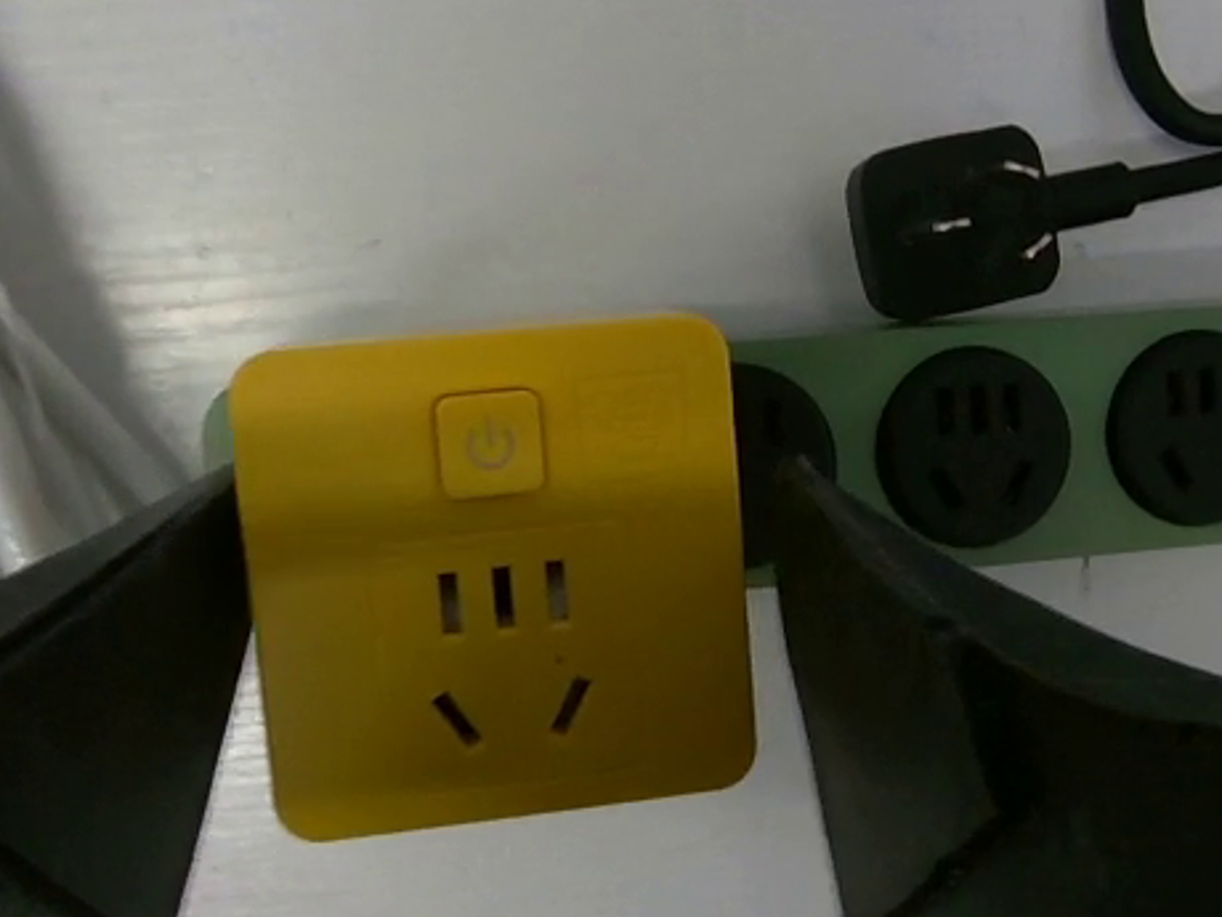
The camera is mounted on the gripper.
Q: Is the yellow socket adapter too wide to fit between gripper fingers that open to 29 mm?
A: yep
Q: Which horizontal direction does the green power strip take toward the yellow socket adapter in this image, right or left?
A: left
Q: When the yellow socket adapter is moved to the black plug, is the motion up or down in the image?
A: up
